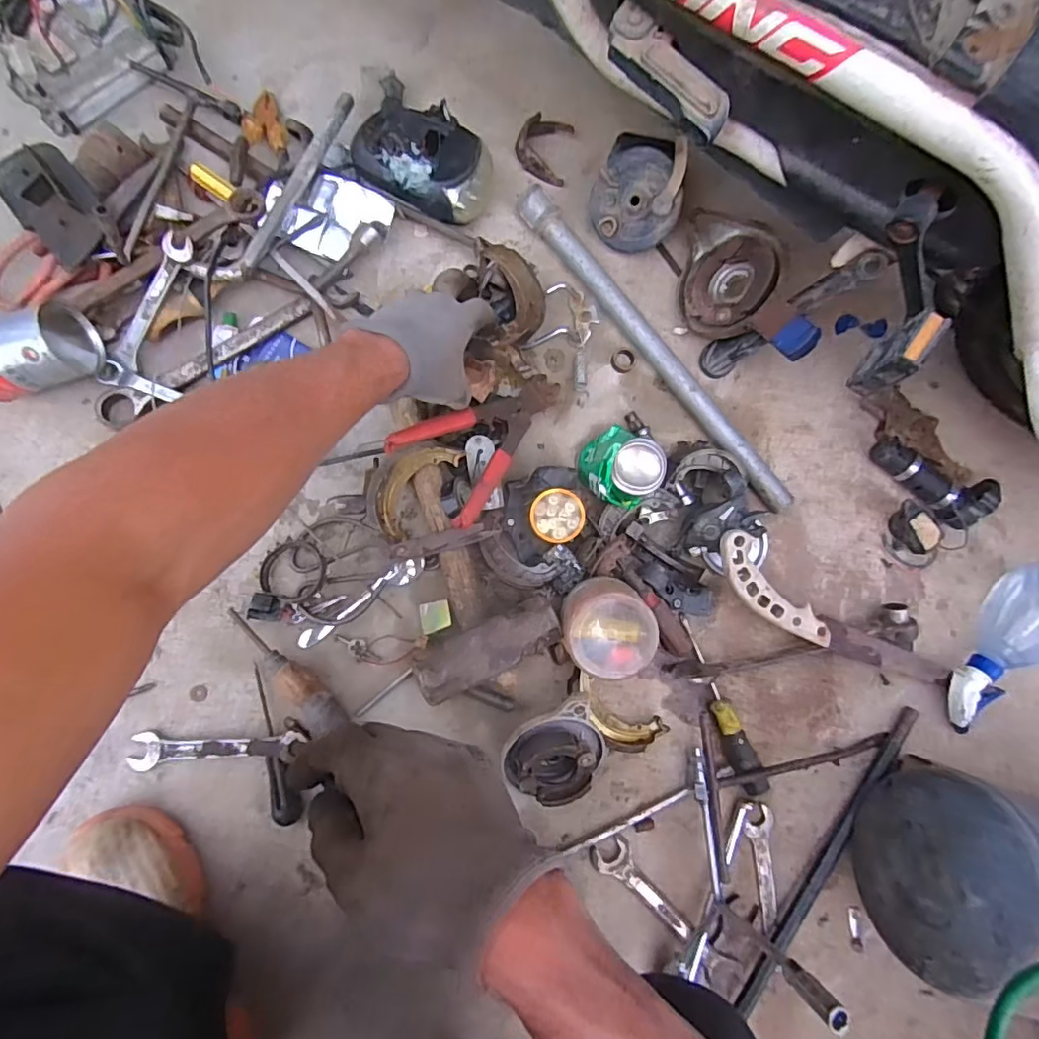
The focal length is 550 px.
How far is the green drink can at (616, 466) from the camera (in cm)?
57.4
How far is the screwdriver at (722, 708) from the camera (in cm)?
59.1
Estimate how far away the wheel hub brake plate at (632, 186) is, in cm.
59.5
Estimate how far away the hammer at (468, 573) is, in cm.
54.9
